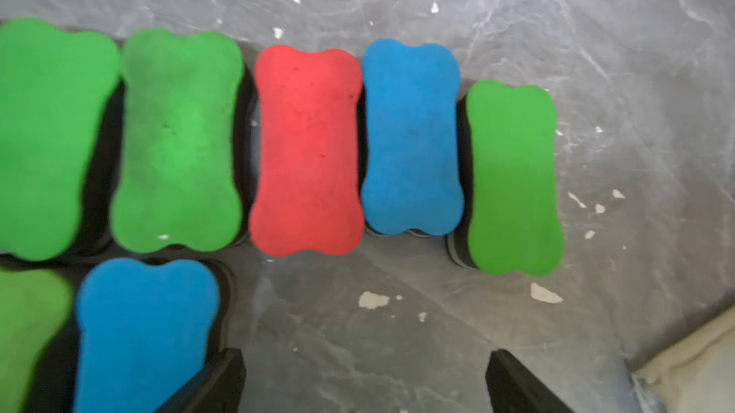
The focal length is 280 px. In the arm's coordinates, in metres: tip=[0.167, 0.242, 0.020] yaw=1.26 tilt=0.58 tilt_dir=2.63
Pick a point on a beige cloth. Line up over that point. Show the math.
Beige cloth: at (684, 385)
Where the gripper would land: (356, 345)
Error right in the picture ≈ 0.152 m
Error up in the picture ≈ -0.021 m
Picture right, in the arm's axes = (cos(yaw), sin(yaw)) = (cos(1.26), sin(1.26)) = (0.306, 0.952)
Picture up, in the arm's axes = (-sin(yaw), cos(yaw)) = (-0.952, 0.306)
Move = error right × picture right + error up × picture up = 0.152 × (0.306, 0.952) + (-0.021) × (-0.952, 0.306) = (0.067, 0.138) m
New position = tip + move = (0.167, 0.242) + (0.067, 0.138) = (0.234, 0.380) m
Length of the move = √(0.067² + 0.138²) = 0.153 m
Lined up already (within 0.02 m)? 0.153 ≥ 0.02, so no
